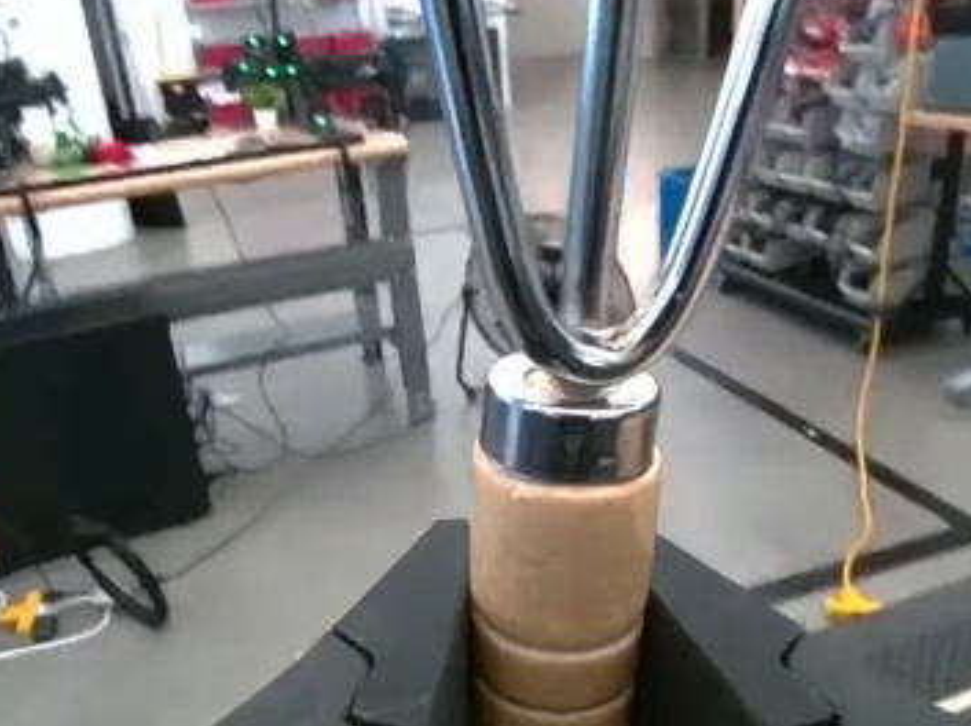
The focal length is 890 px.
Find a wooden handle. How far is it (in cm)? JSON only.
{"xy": [559, 534], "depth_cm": 7.6}
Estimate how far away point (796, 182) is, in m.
3.144
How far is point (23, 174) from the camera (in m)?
2.380
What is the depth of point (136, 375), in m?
2.134
